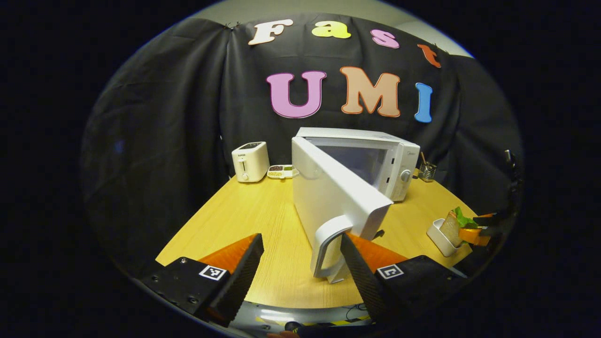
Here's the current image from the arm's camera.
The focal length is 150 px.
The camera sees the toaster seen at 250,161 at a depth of 22.0 in.
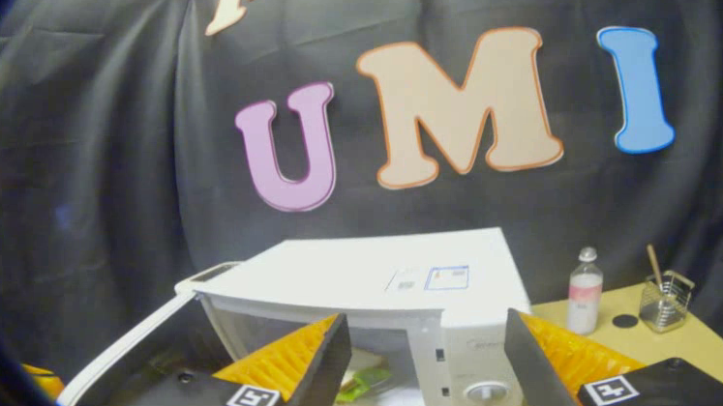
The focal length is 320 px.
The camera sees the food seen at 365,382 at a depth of 15.0 in.
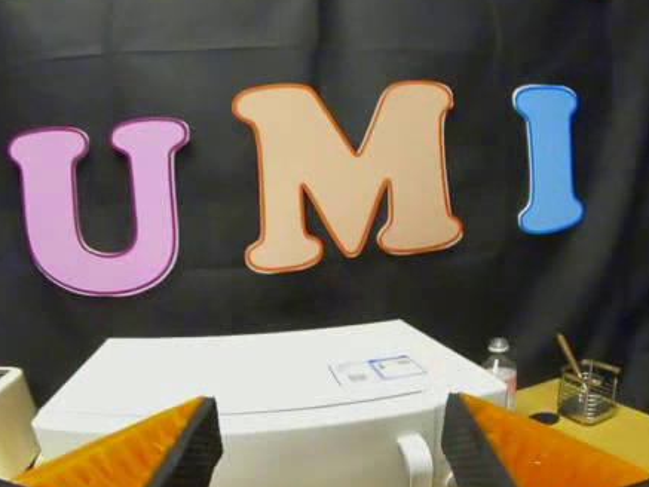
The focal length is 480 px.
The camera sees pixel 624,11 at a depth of 30.8 in.
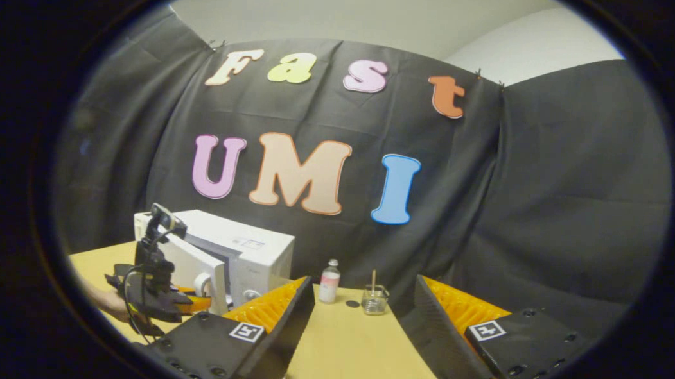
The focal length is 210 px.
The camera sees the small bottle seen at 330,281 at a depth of 24.6 in.
